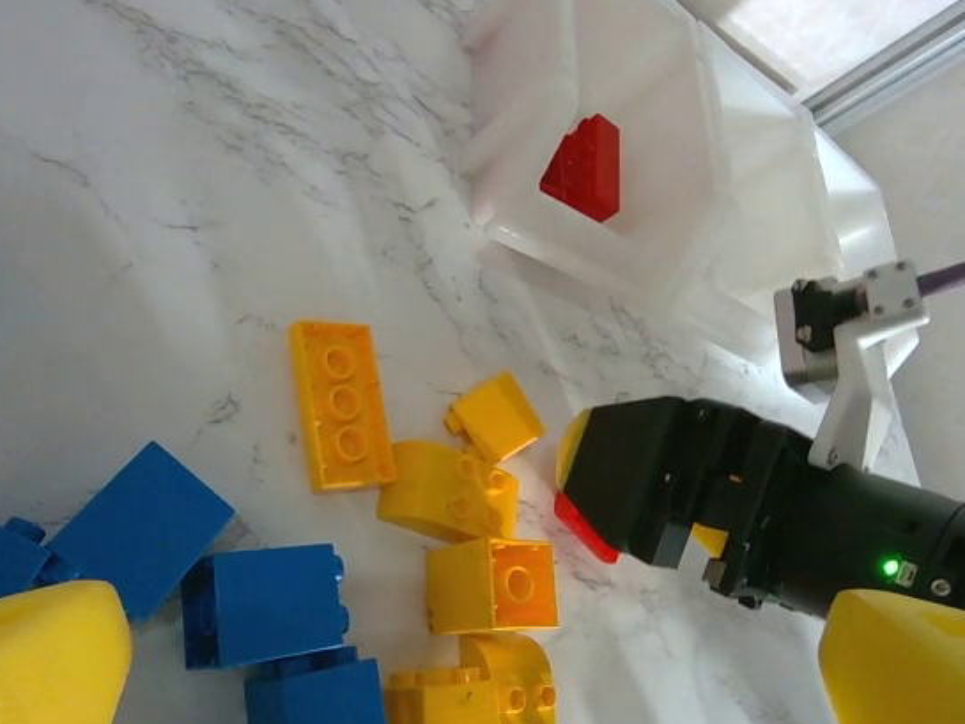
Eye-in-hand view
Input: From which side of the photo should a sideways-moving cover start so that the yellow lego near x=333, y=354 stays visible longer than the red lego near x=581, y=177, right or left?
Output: Right
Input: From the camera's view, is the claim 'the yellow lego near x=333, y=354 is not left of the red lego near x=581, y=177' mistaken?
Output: Yes
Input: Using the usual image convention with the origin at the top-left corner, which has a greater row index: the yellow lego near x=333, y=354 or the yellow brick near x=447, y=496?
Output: The yellow brick
